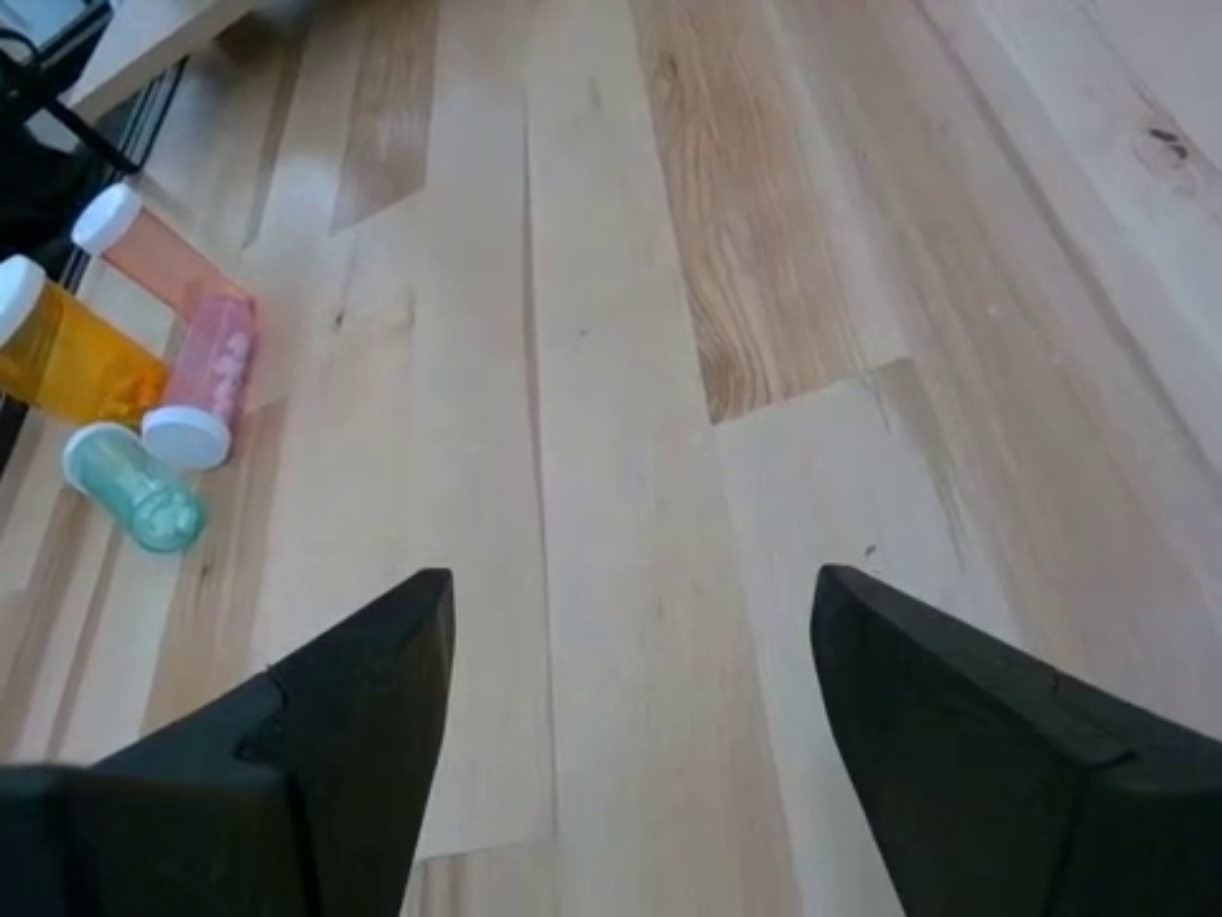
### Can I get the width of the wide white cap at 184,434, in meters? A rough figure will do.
It's about 0.03 m across.

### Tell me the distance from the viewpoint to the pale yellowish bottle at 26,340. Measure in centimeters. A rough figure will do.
Somewhere near 27 cm.

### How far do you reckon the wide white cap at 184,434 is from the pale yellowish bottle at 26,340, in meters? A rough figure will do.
About 0.07 m, straight-line.

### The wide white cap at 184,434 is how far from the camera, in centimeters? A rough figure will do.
It's 26 cm away.

